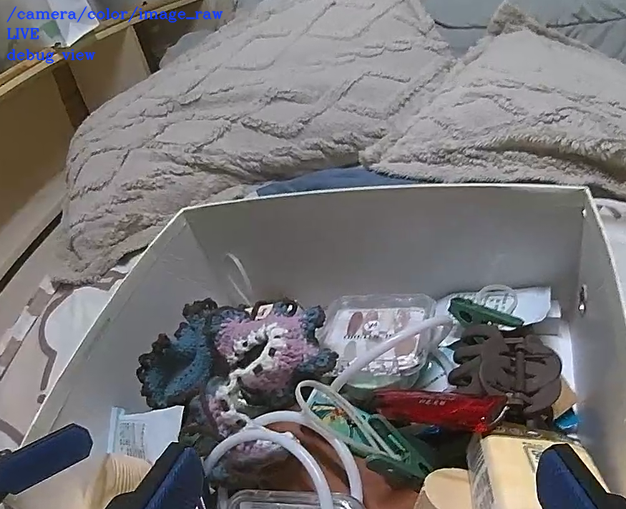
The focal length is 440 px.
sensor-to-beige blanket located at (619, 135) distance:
0.35 m.
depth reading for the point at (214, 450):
0.20 m.
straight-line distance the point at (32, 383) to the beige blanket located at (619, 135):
0.64 m.
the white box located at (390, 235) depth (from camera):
0.31 m.
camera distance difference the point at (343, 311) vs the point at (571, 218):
0.05 m.
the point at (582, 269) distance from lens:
0.25 m.
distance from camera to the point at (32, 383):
0.38 m.
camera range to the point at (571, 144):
0.37 m.
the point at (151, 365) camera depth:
0.26 m.
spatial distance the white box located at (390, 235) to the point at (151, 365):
0.18 m.
